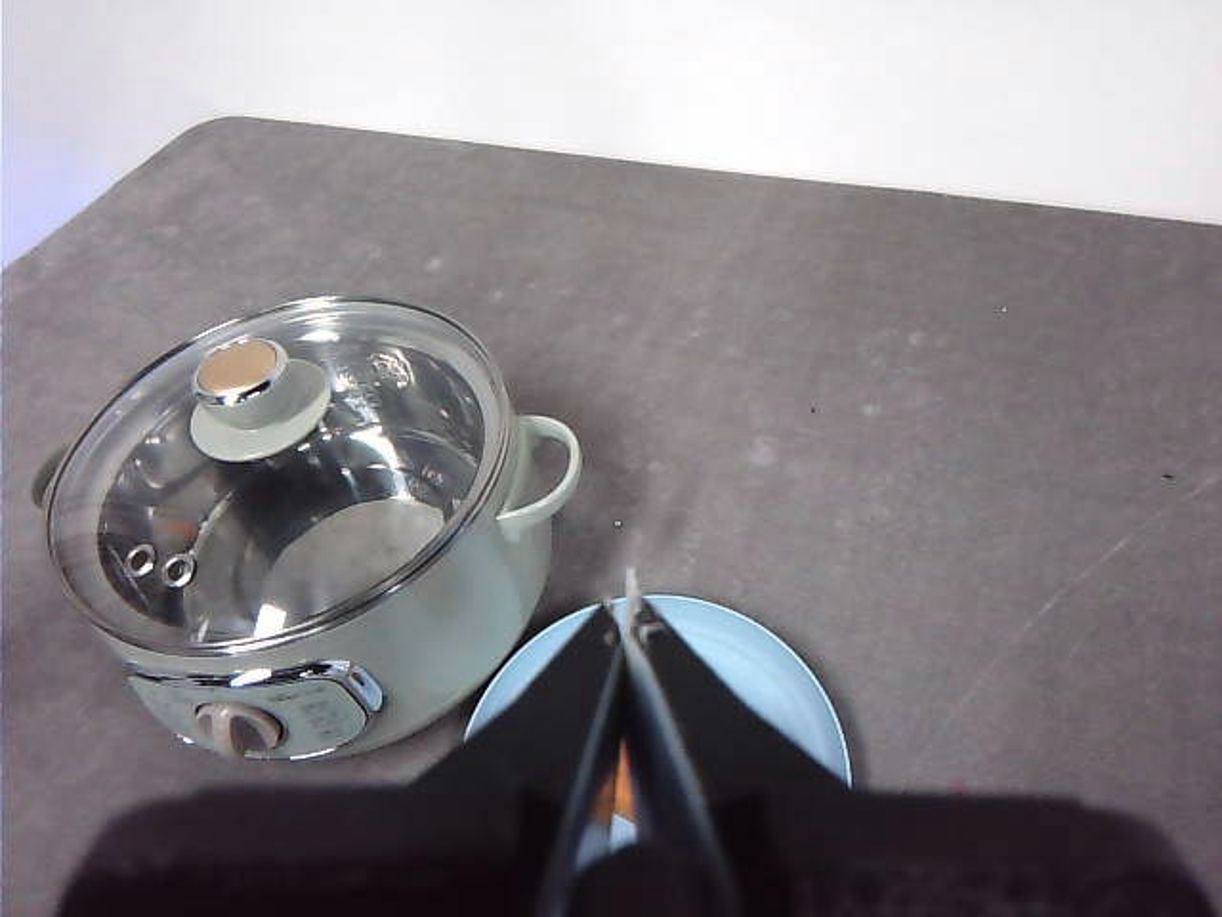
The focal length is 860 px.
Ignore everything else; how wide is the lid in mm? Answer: 234
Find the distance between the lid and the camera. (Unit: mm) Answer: 550
